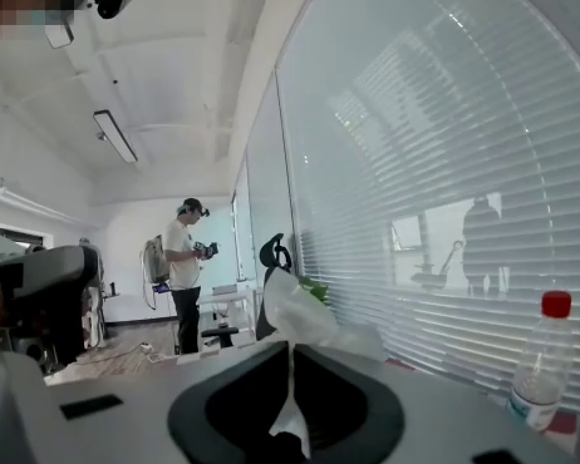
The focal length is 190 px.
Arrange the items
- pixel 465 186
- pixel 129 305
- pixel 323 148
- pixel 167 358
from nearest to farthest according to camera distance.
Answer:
1. pixel 465 186
2. pixel 167 358
3. pixel 323 148
4. pixel 129 305

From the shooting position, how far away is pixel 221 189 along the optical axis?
3974 millimetres

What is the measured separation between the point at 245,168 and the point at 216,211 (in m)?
1.836

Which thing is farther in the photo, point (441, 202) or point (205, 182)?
point (205, 182)

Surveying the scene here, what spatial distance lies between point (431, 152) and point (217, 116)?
3.477m

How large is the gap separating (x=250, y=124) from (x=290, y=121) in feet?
3.627

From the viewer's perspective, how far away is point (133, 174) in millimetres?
3342

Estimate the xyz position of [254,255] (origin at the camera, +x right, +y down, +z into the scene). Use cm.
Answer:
(-40.7, 26.0, 211.7)

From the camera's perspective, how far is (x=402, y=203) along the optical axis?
0.441 meters

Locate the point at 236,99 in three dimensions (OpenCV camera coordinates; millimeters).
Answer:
(-836, -2089, 2662)

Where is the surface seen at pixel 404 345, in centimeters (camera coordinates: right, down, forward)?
(31.7, 30.8, 41.6)

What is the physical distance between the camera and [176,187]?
363.8 centimetres

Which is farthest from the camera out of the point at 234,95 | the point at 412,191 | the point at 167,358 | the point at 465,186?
the point at 234,95

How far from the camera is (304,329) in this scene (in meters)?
0.108

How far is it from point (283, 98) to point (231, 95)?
208.2cm

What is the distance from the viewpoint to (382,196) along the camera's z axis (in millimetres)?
502

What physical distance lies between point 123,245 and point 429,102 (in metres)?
4.529

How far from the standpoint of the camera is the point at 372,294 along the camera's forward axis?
54.6 cm

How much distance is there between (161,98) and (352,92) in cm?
304.9

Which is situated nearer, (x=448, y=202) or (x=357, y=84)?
(x=448, y=202)

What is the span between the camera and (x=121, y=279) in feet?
9.559

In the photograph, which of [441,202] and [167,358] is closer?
[441,202]

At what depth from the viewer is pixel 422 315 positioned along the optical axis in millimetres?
379
